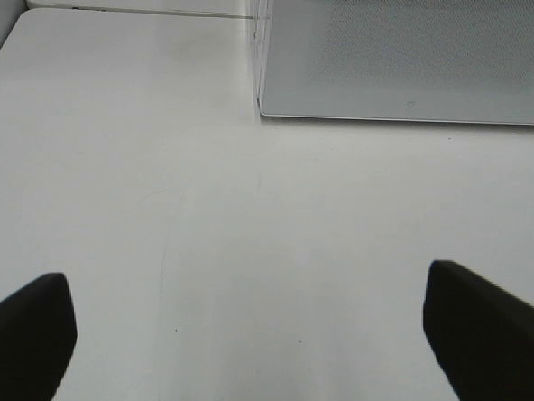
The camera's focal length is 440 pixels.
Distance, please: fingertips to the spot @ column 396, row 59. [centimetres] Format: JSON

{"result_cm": 43.6}

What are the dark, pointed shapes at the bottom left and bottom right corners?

The gripper's fingers

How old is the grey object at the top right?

The photo can't show how old the grey object is.

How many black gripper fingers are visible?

Two

